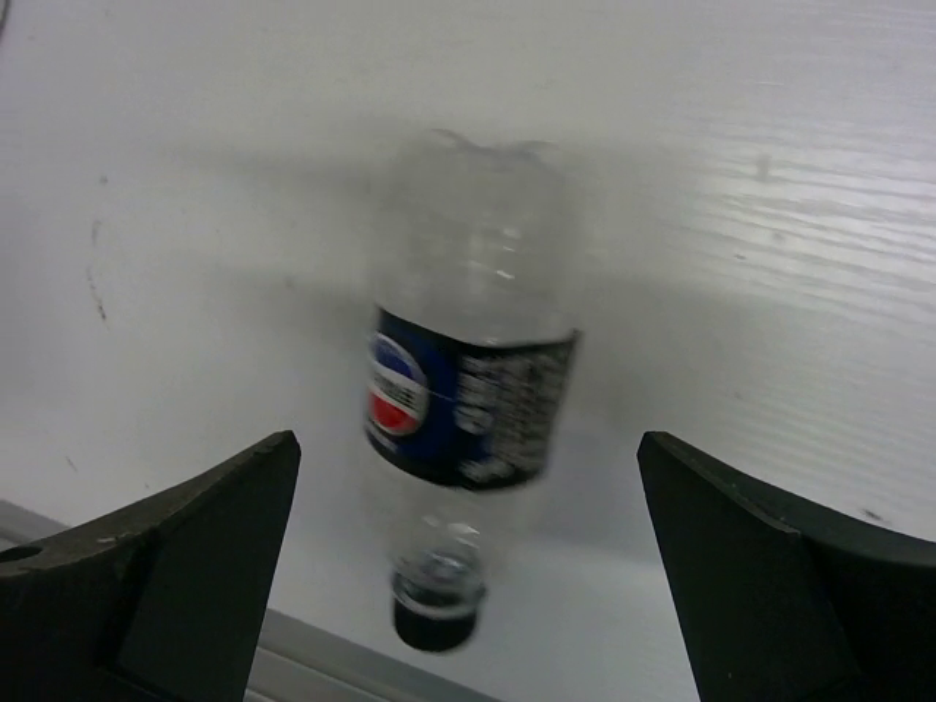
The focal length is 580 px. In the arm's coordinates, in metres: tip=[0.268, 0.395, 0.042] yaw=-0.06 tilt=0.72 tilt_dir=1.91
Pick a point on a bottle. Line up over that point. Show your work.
Bottle: pixel (454, 220)
Where the gripper would land: (467, 445)
Offset right in the image ≈ -0.022 m
Offset up in the image ≈ 0.059 m
Image right, in the arm's axes = (cos(yaw), sin(yaw)) = (cos(-0.06), sin(-0.06)) = (0.998, -0.060)
Image up, in the arm's axes = (-sin(yaw), cos(yaw)) = (0.060, 0.998)
Move = offset right · image right + offset up · image up = -0.022 · (0.998, -0.060) + 0.059 · (0.060, 0.998) = (-0.018, 0.060) m
New position = tip + move = (0.268, 0.395) + (-0.018, 0.060) = (0.250, 0.455) m
Length of the move = √((-0.018)² + 0.060²) = 0.063 m
Already lined up (within 0.02 m)? 0.063 ≥ 0.02, so no
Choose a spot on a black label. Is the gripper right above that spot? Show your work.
Black label: pixel (459, 413)
Where the gripper would land: (467, 445)
Offset right in the image ≈ -0.001 m
Offset up in the image ≈ 0.009 m
Image right, in the arm's axes = (cos(yaw), sin(yaw)) = (cos(-0.06), sin(-0.06)) = (0.998, -0.060)
Image up, in the arm's axes = (-sin(yaw), cos(yaw)) = (0.060, 0.998)
Move = offset right · image right + offset up · image up = -0.001 · (0.998, -0.060) + 0.009 · (0.060, 0.998) = (0.000, 0.009) m
New position = tip + move = (0.268, 0.395) + (0.000, 0.009) = (0.268, 0.404) m
Length of the move = √(0.000² + 0.009²) = 0.009 m
Lined up (within 0.02 m)? 0.009 < 0.02, so yes
